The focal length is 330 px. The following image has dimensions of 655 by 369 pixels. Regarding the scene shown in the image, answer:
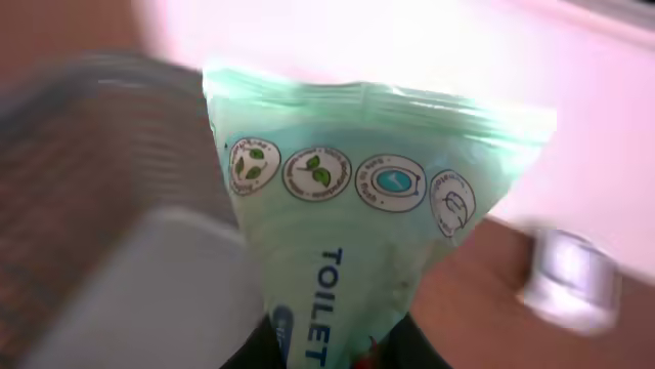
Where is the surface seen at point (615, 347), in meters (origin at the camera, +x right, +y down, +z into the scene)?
(0.456, 0.261, 0.527)

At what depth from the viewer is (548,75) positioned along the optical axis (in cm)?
40.0

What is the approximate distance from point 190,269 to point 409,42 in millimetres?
430

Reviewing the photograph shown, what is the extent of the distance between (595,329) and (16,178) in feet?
2.57

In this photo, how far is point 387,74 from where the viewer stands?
0.49 metres

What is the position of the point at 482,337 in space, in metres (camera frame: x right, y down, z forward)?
(0.233, 0.234, 0.505)

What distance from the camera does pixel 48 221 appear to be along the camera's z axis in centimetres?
32.1

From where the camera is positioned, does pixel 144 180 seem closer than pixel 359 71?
Yes

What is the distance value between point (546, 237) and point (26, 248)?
2.347ft

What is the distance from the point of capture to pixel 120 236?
0.43 m

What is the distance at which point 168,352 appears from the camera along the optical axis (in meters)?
0.40

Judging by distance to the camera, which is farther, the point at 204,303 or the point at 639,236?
the point at 639,236

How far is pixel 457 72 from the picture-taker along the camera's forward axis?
1.458 feet

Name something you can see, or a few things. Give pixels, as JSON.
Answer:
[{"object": "pale green packet", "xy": [357, 214]}]

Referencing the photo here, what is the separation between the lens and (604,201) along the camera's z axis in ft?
1.59

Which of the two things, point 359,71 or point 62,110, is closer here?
point 62,110

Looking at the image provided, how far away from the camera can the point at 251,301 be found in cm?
45.2

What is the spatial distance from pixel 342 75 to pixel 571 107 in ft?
1.03
